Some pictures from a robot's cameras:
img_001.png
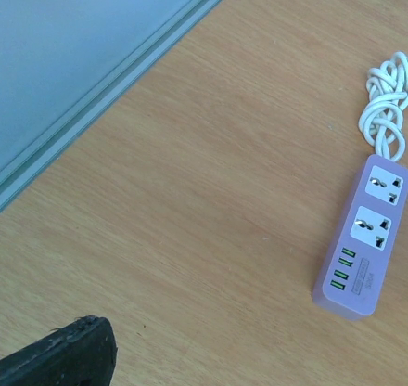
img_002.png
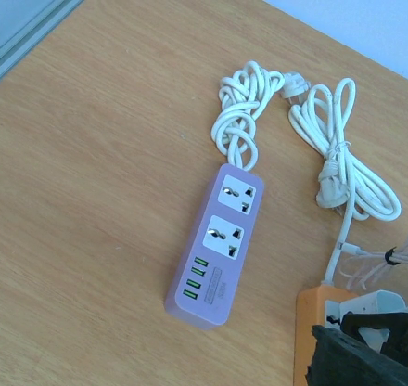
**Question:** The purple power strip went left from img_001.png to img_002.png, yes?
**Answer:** Yes

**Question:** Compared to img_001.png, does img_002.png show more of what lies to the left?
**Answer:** No

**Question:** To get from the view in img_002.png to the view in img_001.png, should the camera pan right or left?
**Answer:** Left

